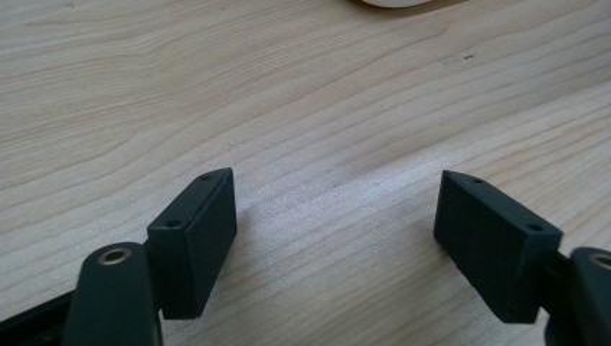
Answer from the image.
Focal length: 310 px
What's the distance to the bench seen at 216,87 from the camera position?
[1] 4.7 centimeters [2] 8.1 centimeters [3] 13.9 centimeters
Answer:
3
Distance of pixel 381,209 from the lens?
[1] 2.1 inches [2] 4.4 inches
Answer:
2
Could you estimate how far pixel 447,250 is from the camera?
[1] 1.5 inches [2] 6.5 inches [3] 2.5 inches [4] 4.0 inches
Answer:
4
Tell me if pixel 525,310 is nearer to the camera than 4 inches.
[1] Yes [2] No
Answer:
1
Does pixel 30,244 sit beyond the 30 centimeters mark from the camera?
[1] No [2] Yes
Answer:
1
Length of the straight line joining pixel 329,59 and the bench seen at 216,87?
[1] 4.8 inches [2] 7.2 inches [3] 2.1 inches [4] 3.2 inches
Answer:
3
